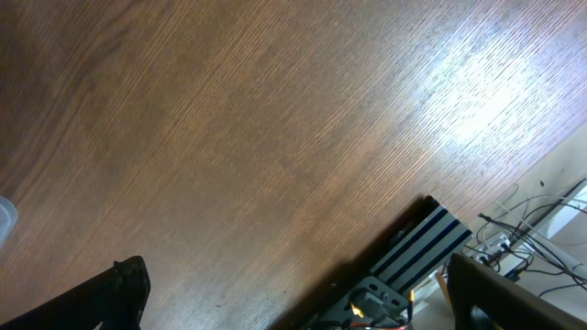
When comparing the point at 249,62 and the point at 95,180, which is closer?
the point at 249,62

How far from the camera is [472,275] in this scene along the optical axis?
82mm

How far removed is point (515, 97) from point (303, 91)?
199 millimetres

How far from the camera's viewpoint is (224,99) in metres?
0.270

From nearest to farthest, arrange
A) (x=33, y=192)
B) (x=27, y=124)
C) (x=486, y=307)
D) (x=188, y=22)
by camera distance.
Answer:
(x=486, y=307)
(x=188, y=22)
(x=27, y=124)
(x=33, y=192)

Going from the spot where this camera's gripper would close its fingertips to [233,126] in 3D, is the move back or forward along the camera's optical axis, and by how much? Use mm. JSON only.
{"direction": "forward", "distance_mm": 185}

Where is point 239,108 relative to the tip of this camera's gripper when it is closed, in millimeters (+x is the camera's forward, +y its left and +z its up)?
(179, 47, 86)

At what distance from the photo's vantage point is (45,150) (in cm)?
28.3

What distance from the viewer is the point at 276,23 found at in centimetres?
24.9

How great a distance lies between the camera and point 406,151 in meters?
0.291

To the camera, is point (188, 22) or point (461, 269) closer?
point (461, 269)

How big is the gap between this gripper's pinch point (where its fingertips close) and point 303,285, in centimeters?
27.2

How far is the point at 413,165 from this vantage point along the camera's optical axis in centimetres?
29.6

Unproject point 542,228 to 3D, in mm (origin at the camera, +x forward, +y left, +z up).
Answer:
(1087, -929, -240)

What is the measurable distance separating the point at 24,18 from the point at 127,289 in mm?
283

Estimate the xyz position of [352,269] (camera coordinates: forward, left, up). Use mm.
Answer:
(339, -70, -121)

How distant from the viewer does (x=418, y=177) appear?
0.301 meters

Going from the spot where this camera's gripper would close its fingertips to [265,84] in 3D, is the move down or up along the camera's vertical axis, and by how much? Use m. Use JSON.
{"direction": "up", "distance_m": 0.106}

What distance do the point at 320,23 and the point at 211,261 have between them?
10.52 inches

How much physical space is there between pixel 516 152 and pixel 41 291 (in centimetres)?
53.9

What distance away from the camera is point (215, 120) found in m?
0.277

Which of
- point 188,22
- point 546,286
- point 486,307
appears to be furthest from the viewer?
point 546,286

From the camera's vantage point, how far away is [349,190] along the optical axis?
0.998 ft

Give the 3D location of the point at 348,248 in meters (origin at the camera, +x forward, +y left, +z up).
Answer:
(0.328, -0.064, -0.094)

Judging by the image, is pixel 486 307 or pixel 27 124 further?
pixel 27 124

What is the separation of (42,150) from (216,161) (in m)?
0.167

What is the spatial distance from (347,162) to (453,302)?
0.208m
